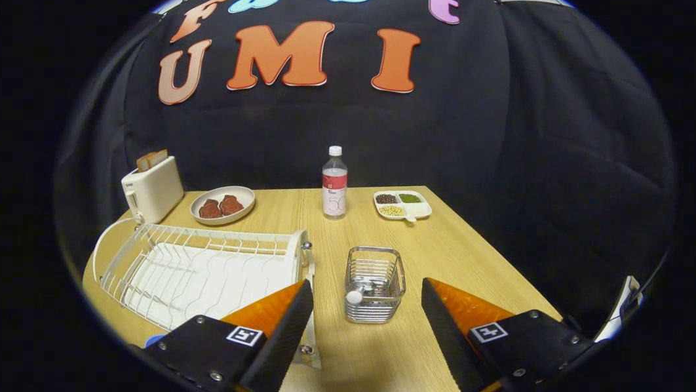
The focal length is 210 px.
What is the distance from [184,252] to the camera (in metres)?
0.34

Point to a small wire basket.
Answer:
(374, 284)

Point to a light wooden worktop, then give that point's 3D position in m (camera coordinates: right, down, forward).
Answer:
[437,260], at (0.173, 0.145, 0.376)

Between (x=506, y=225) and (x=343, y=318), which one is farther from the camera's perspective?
(x=506, y=225)

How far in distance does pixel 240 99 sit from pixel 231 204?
1.316 feet

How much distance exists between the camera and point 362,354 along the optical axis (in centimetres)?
19.3

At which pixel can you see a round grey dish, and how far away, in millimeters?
(223,205), 517 millimeters

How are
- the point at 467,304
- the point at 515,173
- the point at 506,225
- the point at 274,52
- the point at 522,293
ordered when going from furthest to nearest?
the point at 506,225, the point at 515,173, the point at 274,52, the point at 522,293, the point at 467,304

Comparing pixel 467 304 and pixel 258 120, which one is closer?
pixel 467 304

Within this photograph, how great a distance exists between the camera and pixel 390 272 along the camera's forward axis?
0.920 ft

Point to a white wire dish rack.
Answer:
(201, 270)

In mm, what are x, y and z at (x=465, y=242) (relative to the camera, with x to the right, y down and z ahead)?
(264, 122, 422)

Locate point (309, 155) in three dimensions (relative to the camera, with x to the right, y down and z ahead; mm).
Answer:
(-132, -160, 714)

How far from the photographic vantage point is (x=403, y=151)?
0.74 m

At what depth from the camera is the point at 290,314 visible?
0.320ft

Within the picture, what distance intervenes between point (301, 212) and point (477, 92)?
0.78 meters

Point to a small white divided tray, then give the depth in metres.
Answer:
[403,205], 0.557 metres

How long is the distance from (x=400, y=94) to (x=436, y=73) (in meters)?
0.18

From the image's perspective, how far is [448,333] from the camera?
7.7 cm

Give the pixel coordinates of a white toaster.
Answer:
(152, 189)

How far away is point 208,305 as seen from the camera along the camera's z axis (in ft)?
0.79

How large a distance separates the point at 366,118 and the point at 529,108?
629mm

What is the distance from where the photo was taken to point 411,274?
0.34m
